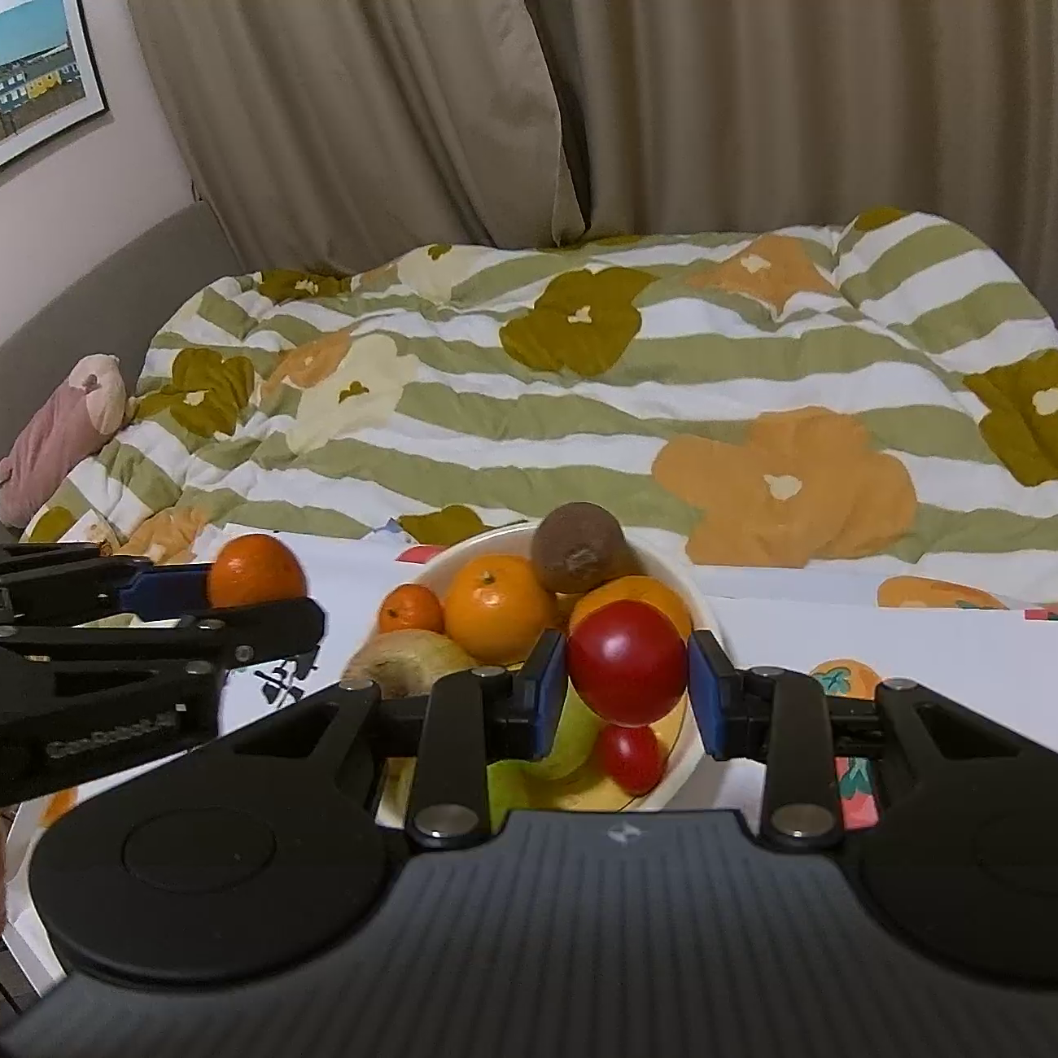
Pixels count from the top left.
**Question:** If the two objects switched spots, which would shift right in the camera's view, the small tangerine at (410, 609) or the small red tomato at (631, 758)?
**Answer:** the small tangerine

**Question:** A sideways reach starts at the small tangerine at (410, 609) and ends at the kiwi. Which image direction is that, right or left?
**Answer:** right

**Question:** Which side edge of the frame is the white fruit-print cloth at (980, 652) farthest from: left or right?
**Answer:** left

